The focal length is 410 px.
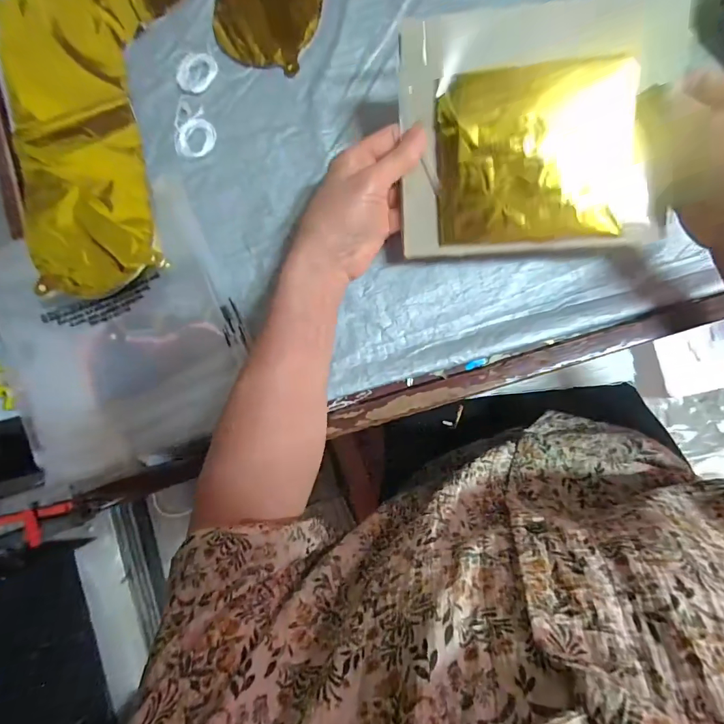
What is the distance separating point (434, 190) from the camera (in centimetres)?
32.8

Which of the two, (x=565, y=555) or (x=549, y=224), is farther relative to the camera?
(x=549, y=224)

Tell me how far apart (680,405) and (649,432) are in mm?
673

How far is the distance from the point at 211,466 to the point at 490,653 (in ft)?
0.719

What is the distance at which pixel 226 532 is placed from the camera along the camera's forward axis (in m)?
0.278

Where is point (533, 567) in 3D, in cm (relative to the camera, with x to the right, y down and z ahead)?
(9.7, 11.6, 23.1)

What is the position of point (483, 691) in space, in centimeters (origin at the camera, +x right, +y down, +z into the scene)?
(5.4, 14.6, 18.1)

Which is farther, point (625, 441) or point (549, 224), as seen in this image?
point (625, 441)

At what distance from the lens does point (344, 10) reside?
410 millimetres

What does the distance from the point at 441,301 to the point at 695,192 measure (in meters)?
0.194

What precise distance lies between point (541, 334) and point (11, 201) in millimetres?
528

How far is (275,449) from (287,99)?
34.8 cm

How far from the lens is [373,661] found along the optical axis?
0.207 meters

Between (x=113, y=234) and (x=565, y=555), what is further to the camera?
(x=113, y=234)

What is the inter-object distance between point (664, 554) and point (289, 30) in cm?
53.6

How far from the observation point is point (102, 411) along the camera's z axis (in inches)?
14.34

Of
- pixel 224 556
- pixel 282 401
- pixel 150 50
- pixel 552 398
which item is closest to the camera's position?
pixel 224 556

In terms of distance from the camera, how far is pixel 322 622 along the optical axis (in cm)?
25.4

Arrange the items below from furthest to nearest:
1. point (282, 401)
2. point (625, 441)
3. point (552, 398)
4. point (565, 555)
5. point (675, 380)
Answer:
point (675, 380) > point (552, 398) > point (625, 441) > point (282, 401) > point (565, 555)

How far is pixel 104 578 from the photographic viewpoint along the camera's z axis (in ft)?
3.181

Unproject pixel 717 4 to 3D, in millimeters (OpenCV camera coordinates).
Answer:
(318, -320, 365)

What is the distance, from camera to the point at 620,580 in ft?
0.708

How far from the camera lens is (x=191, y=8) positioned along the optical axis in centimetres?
42.2
